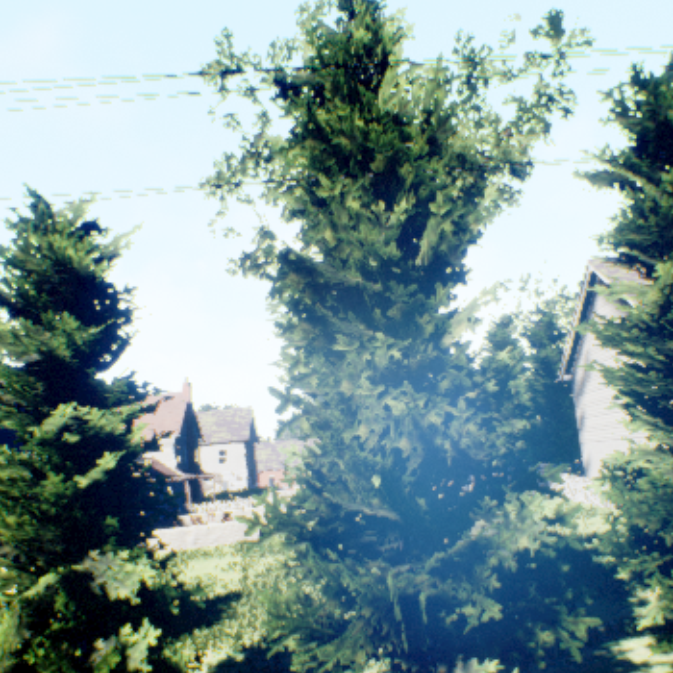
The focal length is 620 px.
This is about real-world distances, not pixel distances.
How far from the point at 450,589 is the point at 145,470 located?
4.92 m

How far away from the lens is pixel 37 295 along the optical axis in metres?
9.95

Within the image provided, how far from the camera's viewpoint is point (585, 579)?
1460 cm

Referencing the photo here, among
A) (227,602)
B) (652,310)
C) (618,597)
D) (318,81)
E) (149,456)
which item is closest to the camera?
(652,310)

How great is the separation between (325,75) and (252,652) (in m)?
11.6

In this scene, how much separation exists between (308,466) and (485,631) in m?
3.77

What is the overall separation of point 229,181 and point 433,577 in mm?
23206

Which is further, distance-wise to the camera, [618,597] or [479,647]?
[618,597]

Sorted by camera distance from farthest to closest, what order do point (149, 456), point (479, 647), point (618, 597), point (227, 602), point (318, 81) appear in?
point (149, 456)
point (227, 602)
point (618, 597)
point (318, 81)
point (479, 647)

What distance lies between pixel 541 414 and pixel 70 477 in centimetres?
3797

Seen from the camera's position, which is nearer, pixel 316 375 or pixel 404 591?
pixel 404 591

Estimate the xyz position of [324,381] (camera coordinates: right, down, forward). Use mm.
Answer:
(-162, 703, 9186)

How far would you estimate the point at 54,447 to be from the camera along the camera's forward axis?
917cm

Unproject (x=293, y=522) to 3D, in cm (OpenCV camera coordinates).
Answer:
(-66, 295, 954)

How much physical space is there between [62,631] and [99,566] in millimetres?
1661

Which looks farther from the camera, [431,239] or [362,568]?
[431,239]

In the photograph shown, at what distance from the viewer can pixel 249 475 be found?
2866 inches

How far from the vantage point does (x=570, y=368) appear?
30.2 metres

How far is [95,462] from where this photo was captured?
9281mm

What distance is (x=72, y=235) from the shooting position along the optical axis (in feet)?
32.7

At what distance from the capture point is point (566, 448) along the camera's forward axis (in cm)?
4144

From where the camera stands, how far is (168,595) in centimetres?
896

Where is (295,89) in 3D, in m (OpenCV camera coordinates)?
(-0.66, -4.15, 10.93)
